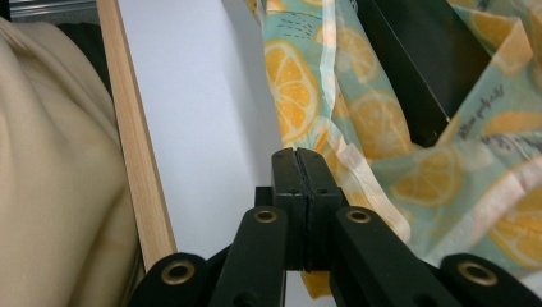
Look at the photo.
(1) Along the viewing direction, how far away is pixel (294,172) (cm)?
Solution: 9.1 cm
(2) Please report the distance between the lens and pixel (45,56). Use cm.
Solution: 17.7 cm
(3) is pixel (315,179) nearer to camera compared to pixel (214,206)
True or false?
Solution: true
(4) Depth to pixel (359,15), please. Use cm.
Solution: 16.1 cm
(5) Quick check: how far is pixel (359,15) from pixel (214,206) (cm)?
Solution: 13.6 cm
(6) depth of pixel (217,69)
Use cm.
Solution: 18.4 cm
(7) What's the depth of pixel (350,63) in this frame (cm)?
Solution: 13.5 cm
